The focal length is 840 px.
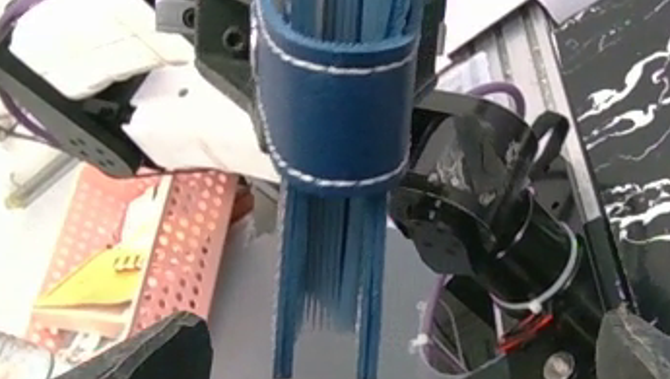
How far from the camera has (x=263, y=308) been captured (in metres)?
0.759

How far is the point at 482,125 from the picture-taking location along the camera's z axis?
1.434 feet

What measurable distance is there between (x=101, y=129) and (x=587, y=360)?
0.326m

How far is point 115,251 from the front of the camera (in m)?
0.912

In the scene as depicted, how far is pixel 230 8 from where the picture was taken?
0.728 feet

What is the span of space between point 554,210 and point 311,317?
0.440 metres

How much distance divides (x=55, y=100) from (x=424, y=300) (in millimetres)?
276

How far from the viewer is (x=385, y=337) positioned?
61.2cm

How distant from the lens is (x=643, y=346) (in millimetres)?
114

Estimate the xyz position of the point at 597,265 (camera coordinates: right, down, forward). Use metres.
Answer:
(0.161, 0.046, 0.499)

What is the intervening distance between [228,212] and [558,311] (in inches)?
18.68

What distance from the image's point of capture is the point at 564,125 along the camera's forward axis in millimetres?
529

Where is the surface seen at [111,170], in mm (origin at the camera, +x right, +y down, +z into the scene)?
(-145, -12, 580)

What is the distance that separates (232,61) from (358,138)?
0.375ft

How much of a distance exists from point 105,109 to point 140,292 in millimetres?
276

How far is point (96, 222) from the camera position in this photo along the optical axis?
0.987 meters

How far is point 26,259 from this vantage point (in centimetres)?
128.8

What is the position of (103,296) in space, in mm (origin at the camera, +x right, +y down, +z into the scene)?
(-221, 105, 846)
